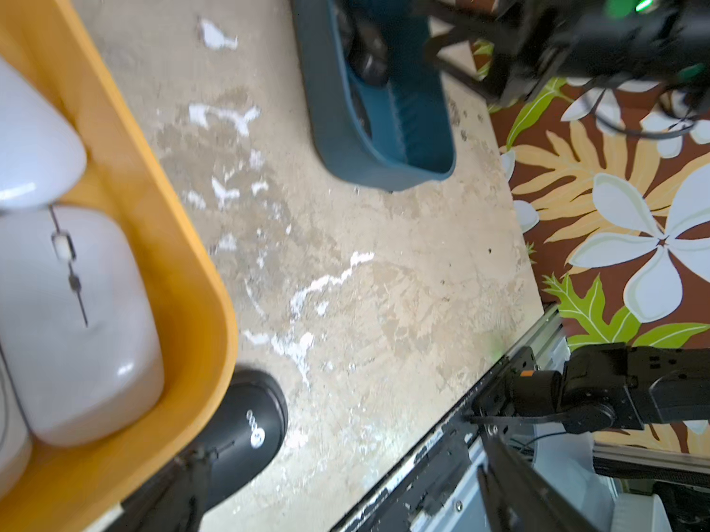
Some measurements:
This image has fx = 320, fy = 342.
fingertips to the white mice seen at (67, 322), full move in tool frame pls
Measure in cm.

13.2 left, 0.5 up, 6.1 forward

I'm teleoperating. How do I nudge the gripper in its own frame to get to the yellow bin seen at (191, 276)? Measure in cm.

8.3 left, 1.5 up, 8.5 forward

